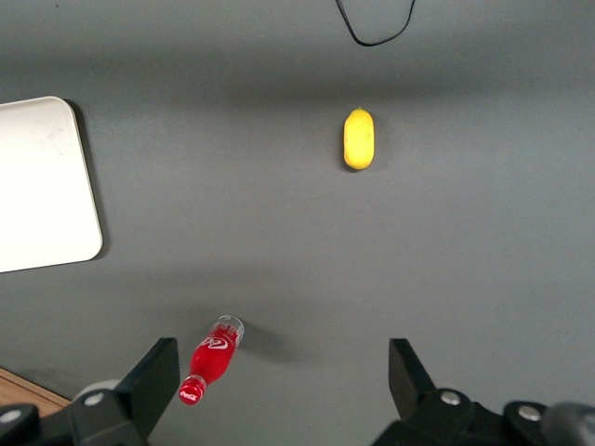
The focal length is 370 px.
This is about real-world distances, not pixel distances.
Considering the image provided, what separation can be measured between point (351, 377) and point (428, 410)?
566 mm

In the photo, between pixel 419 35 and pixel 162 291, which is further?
pixel 162 291

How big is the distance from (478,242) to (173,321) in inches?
20.05

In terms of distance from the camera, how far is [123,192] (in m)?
0.584

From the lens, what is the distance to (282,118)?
0.560 metres

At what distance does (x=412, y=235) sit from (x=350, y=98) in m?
0.231

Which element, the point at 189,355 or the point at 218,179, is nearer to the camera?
the point at 218,179

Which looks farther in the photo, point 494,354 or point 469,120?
point 494,354

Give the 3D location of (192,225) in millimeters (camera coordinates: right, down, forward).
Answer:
(-176, 8, 587)

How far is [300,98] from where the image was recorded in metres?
0.556

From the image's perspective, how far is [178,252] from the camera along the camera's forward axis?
0.594m

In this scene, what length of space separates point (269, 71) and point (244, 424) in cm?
58.2

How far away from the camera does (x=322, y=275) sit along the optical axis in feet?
1.951

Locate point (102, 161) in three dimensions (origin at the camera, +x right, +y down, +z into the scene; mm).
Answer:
(-312, -92, 578)

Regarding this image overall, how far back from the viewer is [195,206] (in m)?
0.583

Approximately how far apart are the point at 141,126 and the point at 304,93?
0.833ft

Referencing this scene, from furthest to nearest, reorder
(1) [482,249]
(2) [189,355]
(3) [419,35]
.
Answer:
(2) [189,355] → (1) [482,249] → (3) [419,35]

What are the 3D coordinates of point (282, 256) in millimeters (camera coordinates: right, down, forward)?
(-34, 59, 592)

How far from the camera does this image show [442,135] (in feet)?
1.832

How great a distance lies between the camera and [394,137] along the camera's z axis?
0.561 m

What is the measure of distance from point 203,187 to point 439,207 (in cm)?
37.0

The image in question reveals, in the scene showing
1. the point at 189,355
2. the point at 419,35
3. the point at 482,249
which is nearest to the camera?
the point at 419,35

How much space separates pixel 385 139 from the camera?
56.2 cm
